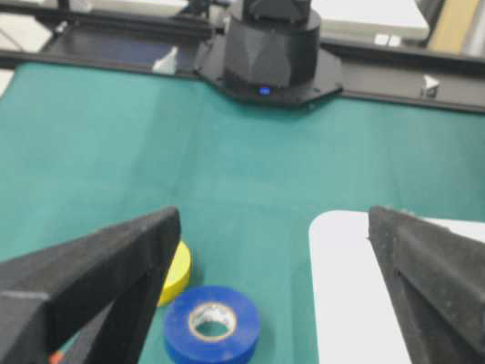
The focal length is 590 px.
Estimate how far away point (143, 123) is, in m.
0.677
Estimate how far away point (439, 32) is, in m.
2.278
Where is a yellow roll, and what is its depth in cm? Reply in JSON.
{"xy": [178, 274], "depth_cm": 47.7}
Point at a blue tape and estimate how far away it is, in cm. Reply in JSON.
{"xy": [203, 354], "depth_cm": 41.7}
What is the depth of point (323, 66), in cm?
79.6
